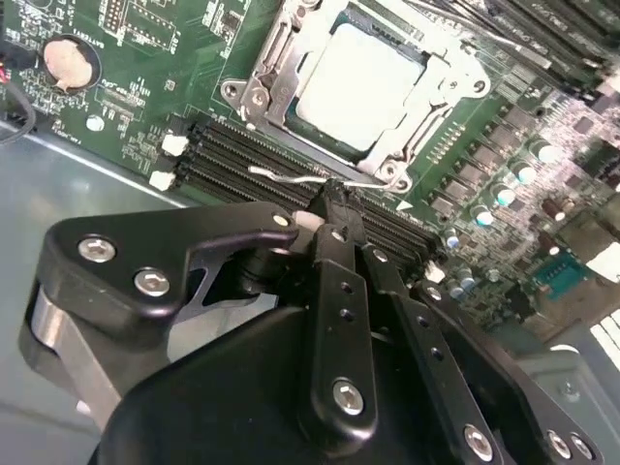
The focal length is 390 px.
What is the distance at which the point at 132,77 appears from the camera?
17.1 cm

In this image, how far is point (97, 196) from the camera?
0.579 feet

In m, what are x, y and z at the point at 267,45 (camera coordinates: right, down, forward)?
(-0.016, -0.076, 0.156)

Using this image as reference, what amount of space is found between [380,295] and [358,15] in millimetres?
112

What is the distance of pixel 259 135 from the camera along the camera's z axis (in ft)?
0.602

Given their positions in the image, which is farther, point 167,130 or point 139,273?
point 167,130

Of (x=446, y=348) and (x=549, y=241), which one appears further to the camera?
(x=549, y=241)

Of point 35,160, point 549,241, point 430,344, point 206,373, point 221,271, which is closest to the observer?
point 206,373

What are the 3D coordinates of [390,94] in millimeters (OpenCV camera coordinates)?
(35, -58, 163)

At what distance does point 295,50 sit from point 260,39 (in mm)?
17

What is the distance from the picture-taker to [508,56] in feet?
0.522

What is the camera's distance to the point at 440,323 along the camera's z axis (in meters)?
0.107

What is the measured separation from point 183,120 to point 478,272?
0.180m

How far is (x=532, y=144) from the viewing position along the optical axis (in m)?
0.179

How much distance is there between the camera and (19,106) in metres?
0.176

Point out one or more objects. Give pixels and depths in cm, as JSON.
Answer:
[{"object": "coin battery", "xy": [73, 59], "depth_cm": 16.1}, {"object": "thin silvery locking lever", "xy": [287, 179], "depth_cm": 19.4}, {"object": "silvery cpu cover", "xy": [442, 83], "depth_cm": 16.2}]

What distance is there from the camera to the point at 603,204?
0.195 meters

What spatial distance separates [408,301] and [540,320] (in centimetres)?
15.4
